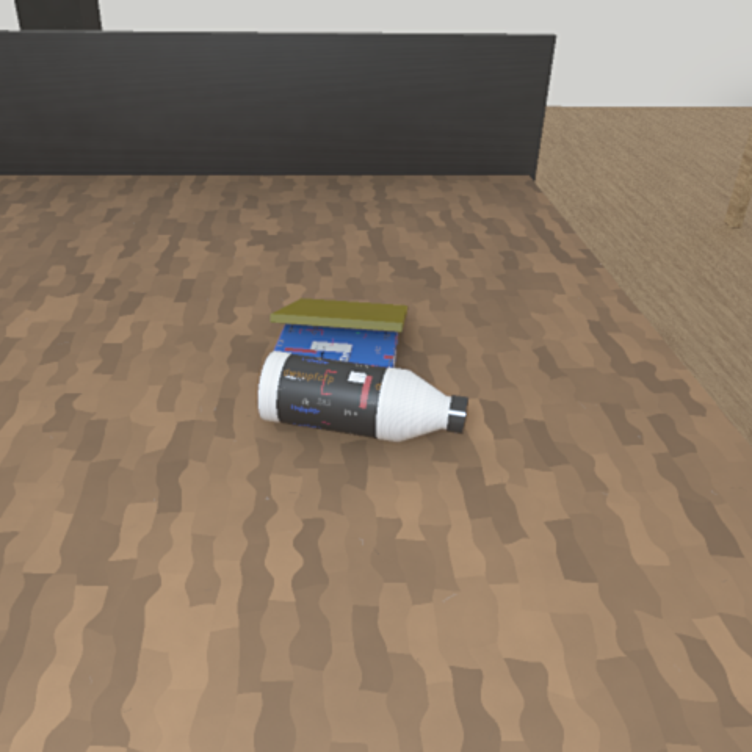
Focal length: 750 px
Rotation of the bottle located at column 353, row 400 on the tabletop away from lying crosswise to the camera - 12 deg
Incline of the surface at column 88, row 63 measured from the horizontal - 90 deg
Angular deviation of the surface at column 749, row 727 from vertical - 90 deg
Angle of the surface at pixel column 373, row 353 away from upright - 90 deg
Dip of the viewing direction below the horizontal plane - 32 deg
